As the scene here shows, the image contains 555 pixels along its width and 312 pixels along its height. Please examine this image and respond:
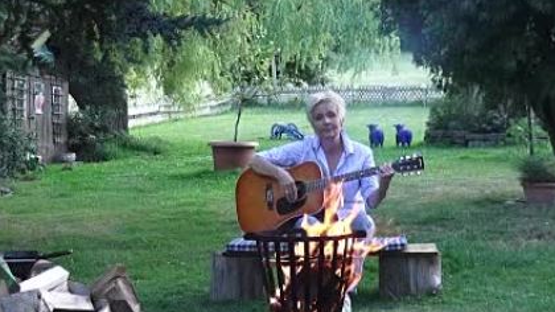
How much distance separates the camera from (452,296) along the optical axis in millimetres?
7540

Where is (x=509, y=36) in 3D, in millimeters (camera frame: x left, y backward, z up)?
(-2652, -12617, 1370)

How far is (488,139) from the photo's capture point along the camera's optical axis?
84.5ft

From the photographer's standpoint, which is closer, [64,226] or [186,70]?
[64,226]

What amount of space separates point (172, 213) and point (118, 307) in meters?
7.49

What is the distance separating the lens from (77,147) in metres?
25.7

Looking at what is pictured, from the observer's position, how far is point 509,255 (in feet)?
30.6

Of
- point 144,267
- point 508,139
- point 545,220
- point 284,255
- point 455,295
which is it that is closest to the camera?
point 284,255

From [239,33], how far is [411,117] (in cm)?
1729

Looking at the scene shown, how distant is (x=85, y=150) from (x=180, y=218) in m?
13.2

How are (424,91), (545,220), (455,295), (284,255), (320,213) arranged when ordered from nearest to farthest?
(284,255), (320,213), (455,295), (545,220), (424,91)

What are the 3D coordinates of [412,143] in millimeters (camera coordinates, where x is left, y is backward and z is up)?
(-3347, -27104, 310)

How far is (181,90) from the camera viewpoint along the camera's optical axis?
23.6 m

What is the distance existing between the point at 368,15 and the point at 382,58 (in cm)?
477

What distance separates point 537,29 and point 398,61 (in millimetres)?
18263

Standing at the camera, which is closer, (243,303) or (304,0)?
(243,303)

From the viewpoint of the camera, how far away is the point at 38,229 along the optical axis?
12.2 meters

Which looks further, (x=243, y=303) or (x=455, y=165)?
(x=455, y=165)

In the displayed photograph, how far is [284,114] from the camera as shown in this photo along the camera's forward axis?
40907 millimetres

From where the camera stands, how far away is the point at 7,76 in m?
21.7

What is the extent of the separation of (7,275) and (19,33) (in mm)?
13941

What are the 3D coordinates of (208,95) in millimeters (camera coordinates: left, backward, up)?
(2435, -38041, 2111)

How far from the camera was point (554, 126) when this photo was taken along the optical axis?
47.8 feet
